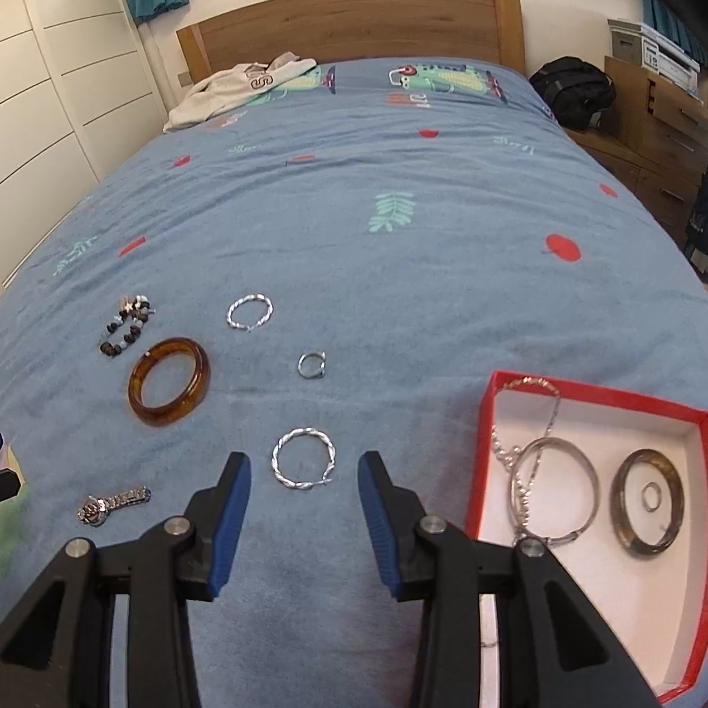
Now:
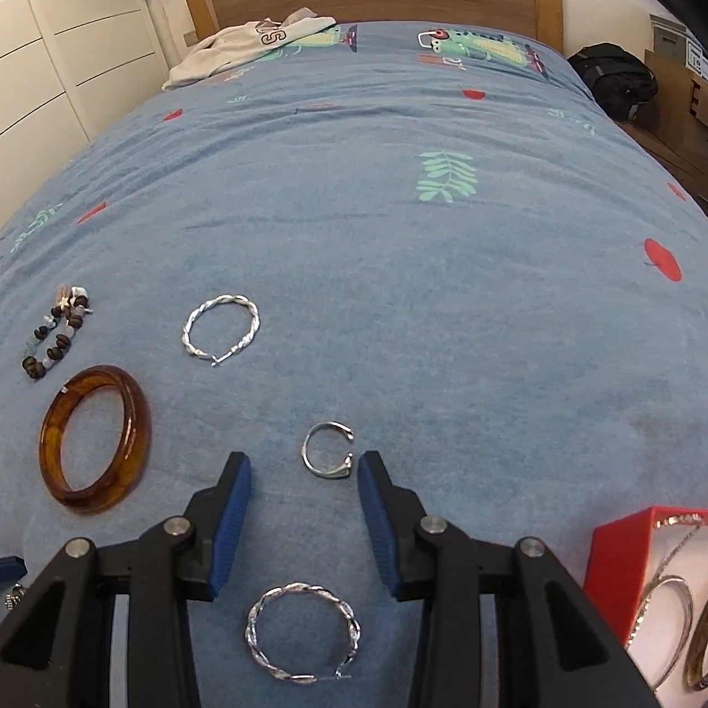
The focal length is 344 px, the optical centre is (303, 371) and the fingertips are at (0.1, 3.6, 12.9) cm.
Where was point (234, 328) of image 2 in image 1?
[258, 312]
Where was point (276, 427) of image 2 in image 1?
[285, 357]
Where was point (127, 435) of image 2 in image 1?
[197, 370]
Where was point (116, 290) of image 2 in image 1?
[172, 297]
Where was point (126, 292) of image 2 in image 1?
[181, 297]
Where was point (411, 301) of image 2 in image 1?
[358, 291]
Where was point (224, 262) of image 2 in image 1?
[247, 277]
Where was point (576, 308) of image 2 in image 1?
[467, 286]
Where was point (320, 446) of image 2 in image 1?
[308, 364]
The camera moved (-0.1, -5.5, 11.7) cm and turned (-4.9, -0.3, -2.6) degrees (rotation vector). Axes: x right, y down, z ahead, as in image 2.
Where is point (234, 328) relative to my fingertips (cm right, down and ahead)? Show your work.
Match in image 1: (258, 312)
Lens distortion: small
Without the rotation = (258, 312) rotated by (4.9, 0.3, 2.6) degrees = (262, 279)
Parallax in y = 279 - 328 = -49 px
Pixels from centre = 279 - 371 = -92 px
Depth = (focal length · move down - pixels from centre · move ahead) / parallax = (344 · (-5.5) - (-92) · 11.7) / (-49) = (-1892 - (-1076.4)) / (-49) = -815.6 / (-49) = 16.6 cm
Right of the camera = (x - centre x) · depth / focal length = (234 - 303) · 16.6 / 344 = -3.3 cm
Down from the camera = (y - centre y) · depth / focal length = (328 - 371) · 16.6 / 344 = -2.1 cm
From the fingertips = (right, down, depth) - fingertips = (-3.3, -2.1, 16.6) - (0.1, 3.6, 12.9) = (-3.4, -5.7, 3.7) cm
Would closing now pinch that exact spot? no
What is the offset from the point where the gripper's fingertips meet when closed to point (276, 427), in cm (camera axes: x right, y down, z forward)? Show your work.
Match in image 1: (285, 357)
Lens distortion: small
Without the rotation = (285, 357) rotated by (4.9, 0.3, 2.6) degrees = (288, 327)
Parallax in y = 327 - 427 = -100 px
Pixels from centre = 327 - 371 = -44 px
Depth = (focal length · move down - pixels from centre · move ahead) / parallax = (344 · (-5.5) - (-44) · 11.7) / (-100) = (-1892 - (-514.8)) / (-100) = -1377.2 / (-100) = 13.8 cm
Right of the camera = (x - centre x) · depth / focal length = (276 - 303) · 13.8 / 344 = -1.1 cm
Down from the camera = (y - centre y) · depth / focal length = (427 - 371) · 13.8 / 344 = 2.2 cm
From the fingertips = (right, down, depth) - fingertips = (-1.1, 2.2, 13.8) - (0.1, 3.6, 12.9) = (-1.2, -1.4, 0.9) cm
Would closing now pinch that exact spot? maybe
